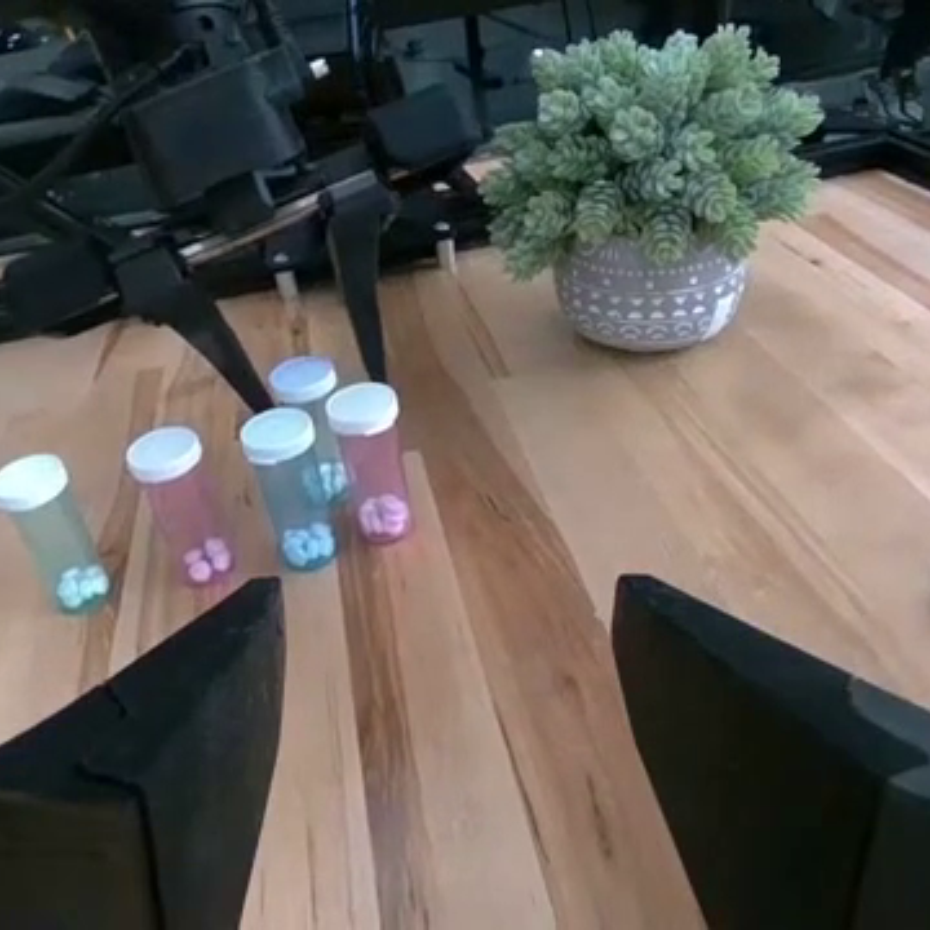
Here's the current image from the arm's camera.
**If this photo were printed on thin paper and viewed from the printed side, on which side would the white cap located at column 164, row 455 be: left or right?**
Left

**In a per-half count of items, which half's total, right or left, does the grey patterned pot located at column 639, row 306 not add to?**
Left

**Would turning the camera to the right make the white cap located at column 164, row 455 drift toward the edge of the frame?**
Yes

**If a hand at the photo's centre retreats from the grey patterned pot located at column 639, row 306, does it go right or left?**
Left

